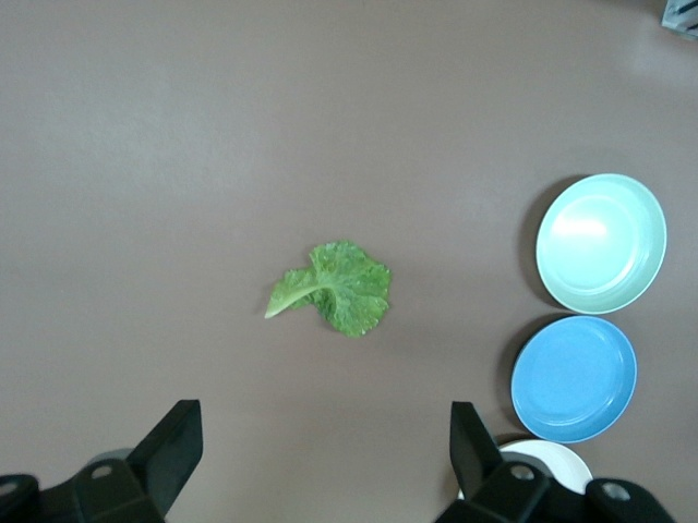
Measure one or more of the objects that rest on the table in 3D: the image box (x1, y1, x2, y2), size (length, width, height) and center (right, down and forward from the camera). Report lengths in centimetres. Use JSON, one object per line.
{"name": "green lettuce leaf", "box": [265, 241, 392, 338], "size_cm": [15.1, 12.1, 2.2], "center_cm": [-2.1, 3.3, 57.0]}

